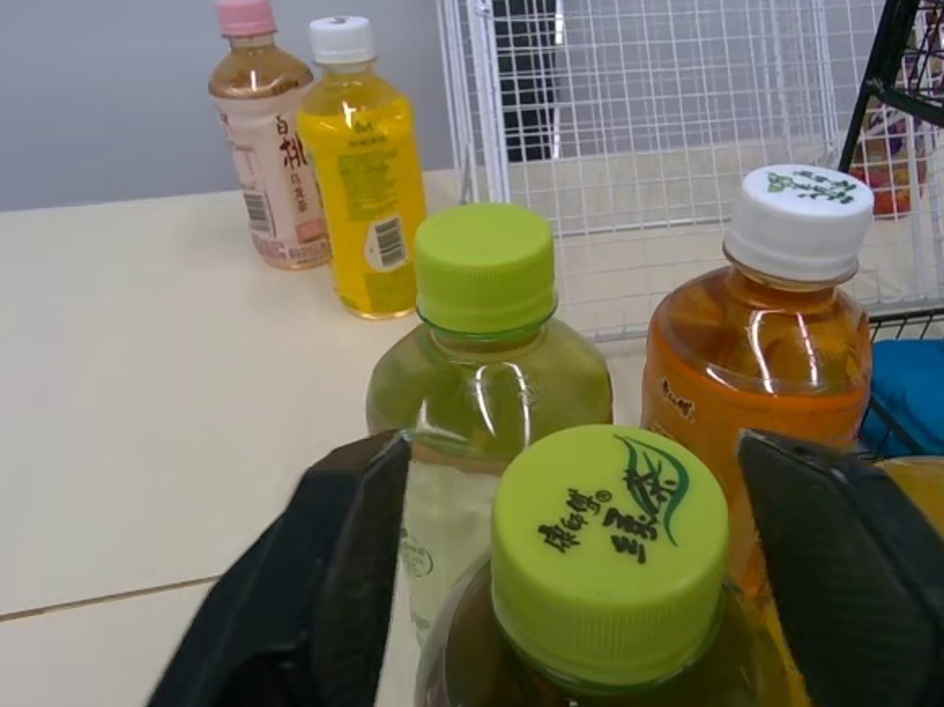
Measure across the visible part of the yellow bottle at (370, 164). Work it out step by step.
Physical size ≈ 5.6 cm
Opposite edges: (317, 178), (419, 153)
Apparent size = √((419 − 317)² + (178 − 153)²) = 105 px
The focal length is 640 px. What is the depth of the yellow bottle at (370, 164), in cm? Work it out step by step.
Depth = focal length × physical size / apparent size = 640 × 5.6 / 105 = 34.1 cm
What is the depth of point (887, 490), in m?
0.08
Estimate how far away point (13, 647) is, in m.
0.23
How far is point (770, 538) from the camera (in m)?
0.09
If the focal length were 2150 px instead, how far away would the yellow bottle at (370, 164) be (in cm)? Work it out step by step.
Depth = focal length × physical size / apparent size = 2150 × 5.6 / 105 = 114.7 cm
